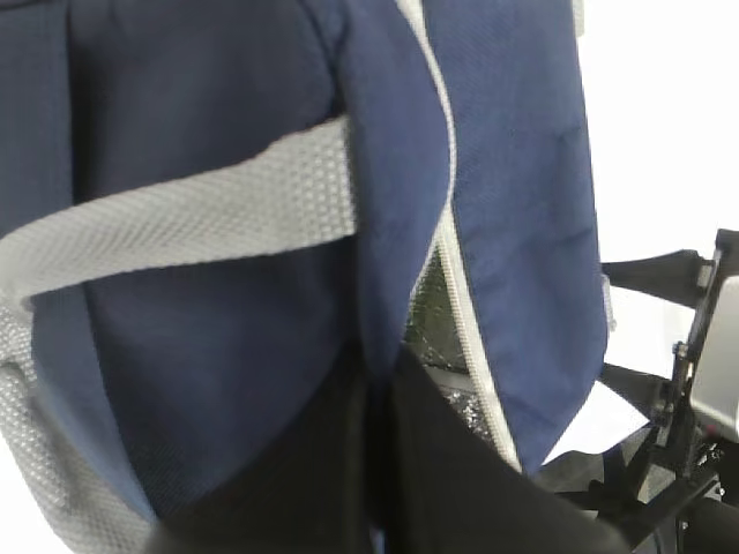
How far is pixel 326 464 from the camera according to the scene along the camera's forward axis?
0.238 ft

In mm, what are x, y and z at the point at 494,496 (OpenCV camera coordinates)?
(14, 27, 65)

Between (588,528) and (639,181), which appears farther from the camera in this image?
(639,181)

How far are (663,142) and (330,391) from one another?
0.459m

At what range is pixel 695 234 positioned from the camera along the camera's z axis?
0.515m

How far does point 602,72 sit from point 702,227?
0.670 ft

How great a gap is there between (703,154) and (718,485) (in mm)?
331

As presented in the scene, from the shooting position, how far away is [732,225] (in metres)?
0.546

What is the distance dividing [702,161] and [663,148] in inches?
2.50

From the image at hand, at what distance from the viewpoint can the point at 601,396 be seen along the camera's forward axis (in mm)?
496

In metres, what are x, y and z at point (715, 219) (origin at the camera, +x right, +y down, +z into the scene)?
(0.319, -0.035, 0.529)

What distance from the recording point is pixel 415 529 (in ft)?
0.201

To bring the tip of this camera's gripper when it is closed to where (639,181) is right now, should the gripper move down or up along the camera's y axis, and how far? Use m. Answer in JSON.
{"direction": "up", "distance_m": 0.092}

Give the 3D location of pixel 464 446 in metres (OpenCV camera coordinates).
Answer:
(0.013, 0.026, 0.079)

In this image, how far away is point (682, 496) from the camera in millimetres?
556

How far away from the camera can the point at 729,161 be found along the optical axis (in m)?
0.526

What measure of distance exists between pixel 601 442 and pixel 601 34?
33.9cm

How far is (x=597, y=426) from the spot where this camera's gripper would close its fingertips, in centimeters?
44.4

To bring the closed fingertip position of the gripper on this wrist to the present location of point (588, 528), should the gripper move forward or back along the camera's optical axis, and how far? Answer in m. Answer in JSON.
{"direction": "back", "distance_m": 0.062}

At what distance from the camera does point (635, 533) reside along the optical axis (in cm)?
54.6

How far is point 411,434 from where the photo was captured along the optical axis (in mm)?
82
